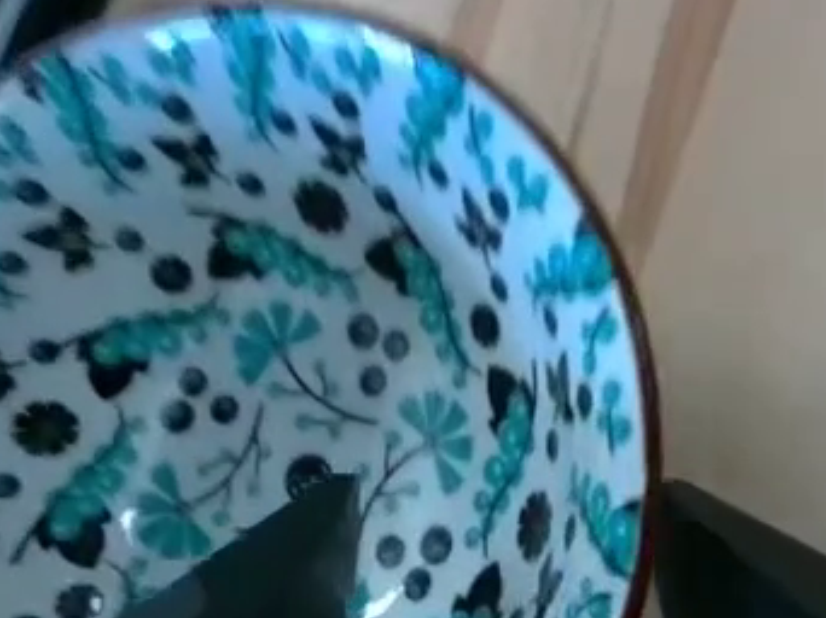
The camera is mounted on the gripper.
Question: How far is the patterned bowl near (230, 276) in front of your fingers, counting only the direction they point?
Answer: Roughly 3.7 centimeters.

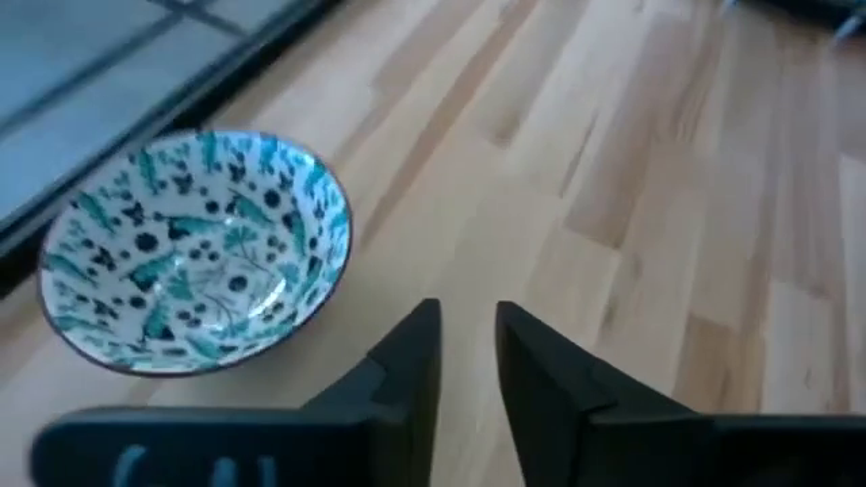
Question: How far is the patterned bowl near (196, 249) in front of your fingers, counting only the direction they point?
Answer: Roughly 11.2 centimeters.

